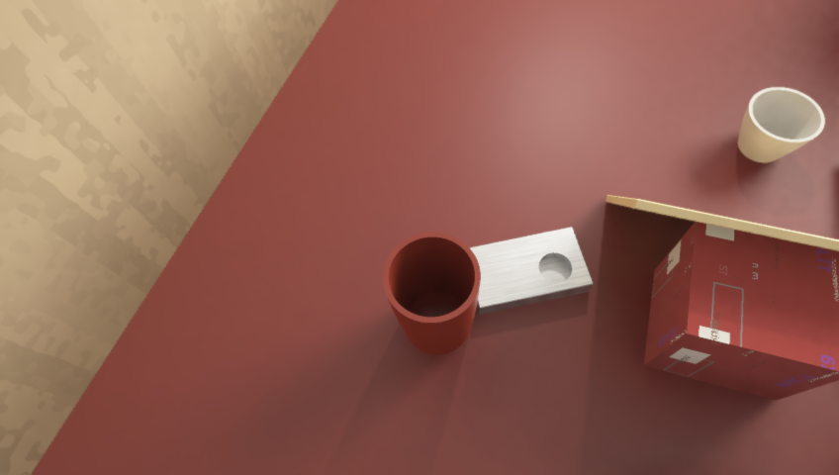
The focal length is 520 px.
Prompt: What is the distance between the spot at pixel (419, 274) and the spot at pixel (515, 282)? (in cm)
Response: approximately 6.2 cm

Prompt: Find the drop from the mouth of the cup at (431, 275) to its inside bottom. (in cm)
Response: approximately 7.1 cm

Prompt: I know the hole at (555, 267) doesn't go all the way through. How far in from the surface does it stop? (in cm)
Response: approximately 0.8 cm

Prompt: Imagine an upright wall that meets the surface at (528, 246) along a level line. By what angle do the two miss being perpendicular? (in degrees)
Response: approximately 0 degrees

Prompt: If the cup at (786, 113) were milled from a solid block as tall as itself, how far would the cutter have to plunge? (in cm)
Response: approximately 2.7 cm

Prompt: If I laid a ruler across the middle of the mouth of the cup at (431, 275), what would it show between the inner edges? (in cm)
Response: approximately 4.3 cm

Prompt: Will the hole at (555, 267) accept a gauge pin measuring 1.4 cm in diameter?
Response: yep

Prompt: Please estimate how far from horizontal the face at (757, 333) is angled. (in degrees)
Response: approximately 0 degrees

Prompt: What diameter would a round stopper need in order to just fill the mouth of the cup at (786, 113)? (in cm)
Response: approximately 4.1 cm

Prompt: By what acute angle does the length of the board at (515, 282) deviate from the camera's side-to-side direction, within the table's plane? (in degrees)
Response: approximately 11 degrees

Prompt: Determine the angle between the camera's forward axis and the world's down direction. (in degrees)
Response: approximately 27 degrees

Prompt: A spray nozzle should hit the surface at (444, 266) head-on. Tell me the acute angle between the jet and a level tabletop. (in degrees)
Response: approximately 3 degrees

